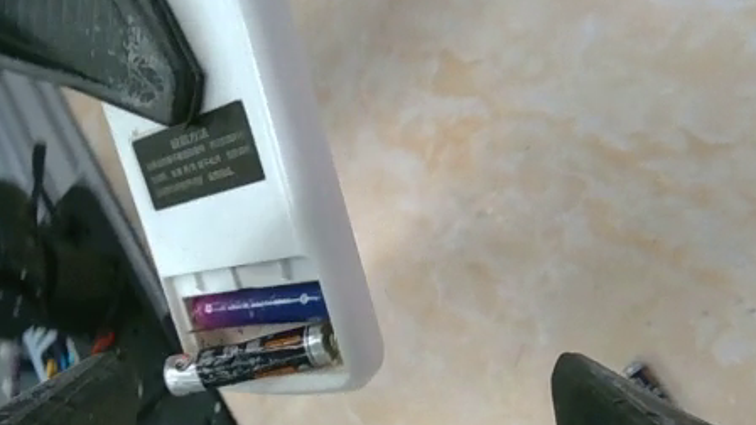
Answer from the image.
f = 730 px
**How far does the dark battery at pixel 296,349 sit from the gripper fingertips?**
The dark battery at pixel 296,349 lies roughly 17 mm from the fingertips.

